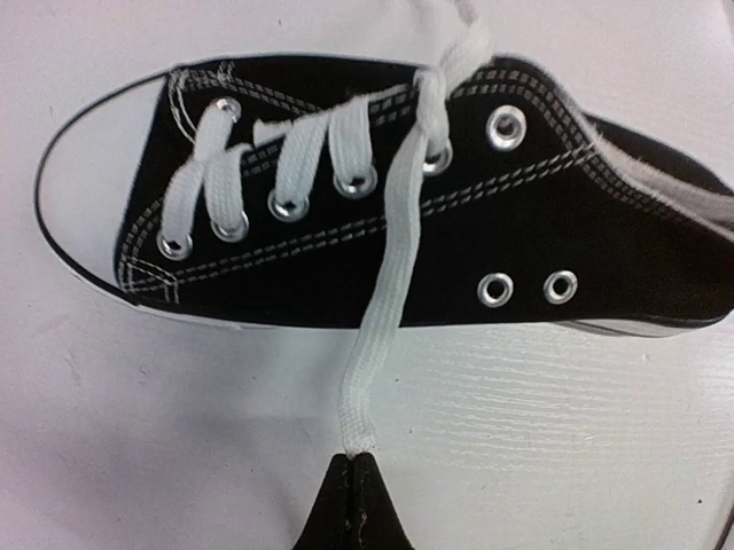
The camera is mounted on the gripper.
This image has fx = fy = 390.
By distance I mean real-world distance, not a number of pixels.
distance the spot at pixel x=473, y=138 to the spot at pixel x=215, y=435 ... 12.9 centimeters
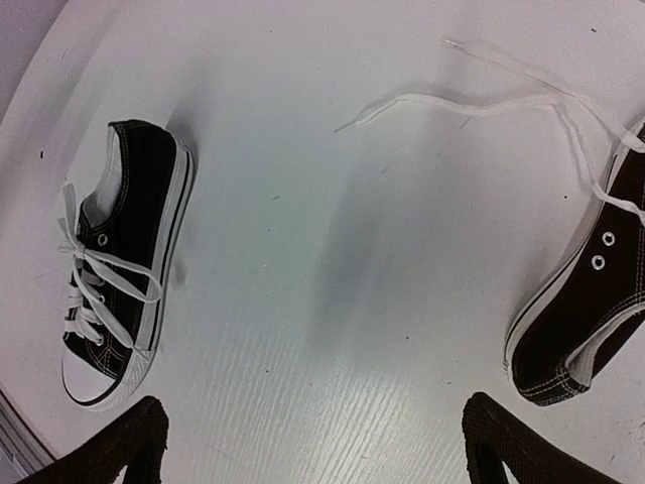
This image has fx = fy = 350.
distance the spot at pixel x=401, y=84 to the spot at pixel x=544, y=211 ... 14.0 centimeters
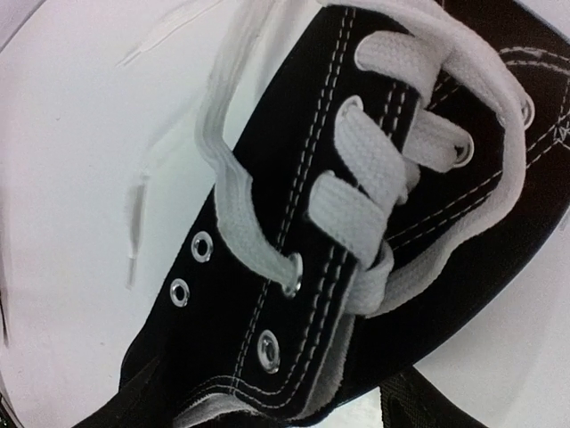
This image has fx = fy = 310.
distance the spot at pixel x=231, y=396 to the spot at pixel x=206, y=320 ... 2.0 centimeters
